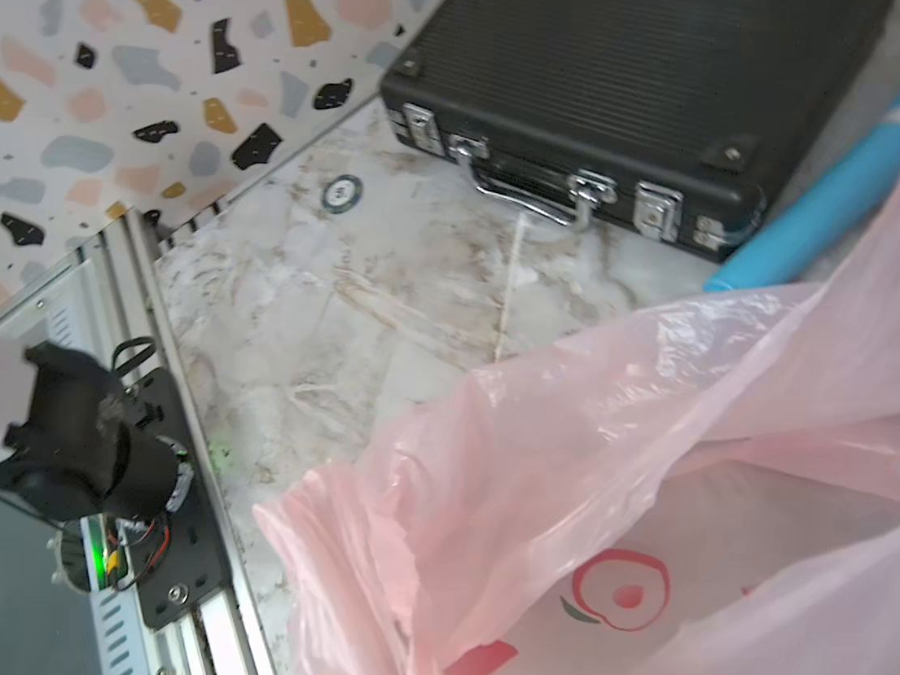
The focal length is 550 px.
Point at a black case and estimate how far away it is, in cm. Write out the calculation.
Position in the image: (648, 71)
Edges: (437, 11), (838, 106)
Apparent size = √((838 − 437)² + (106 − 11)²) = 412 px
Physical size ≈ 29.2 cm
Distance = focal length × physical size ÷ apparent size = 550 × 29.2 ÷ 412 = 39.0 cm
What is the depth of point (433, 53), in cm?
43.1
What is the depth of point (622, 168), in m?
0.34
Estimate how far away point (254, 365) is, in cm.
46.0
